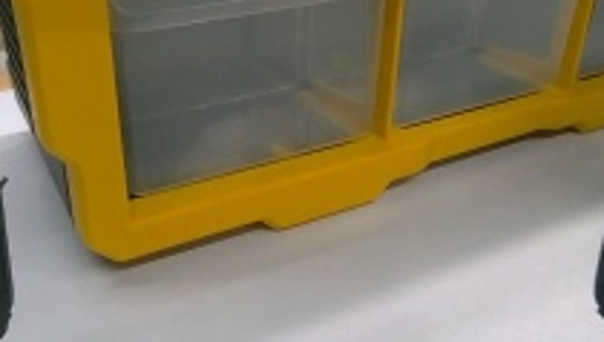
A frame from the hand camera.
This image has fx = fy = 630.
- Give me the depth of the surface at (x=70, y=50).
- Somewhere near 17.9 centimetres.
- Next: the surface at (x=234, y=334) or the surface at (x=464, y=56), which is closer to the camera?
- Going with the surface at (x=234, y=334).
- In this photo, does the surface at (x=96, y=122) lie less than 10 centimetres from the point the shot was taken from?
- nope
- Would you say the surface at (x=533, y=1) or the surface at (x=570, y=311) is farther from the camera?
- It would be the surface at (x=533, y=1).
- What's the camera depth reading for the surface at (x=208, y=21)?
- It's about 21.7 centimetres away.
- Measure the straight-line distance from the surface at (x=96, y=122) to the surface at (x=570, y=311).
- The distance is about 17.4 centimetres.
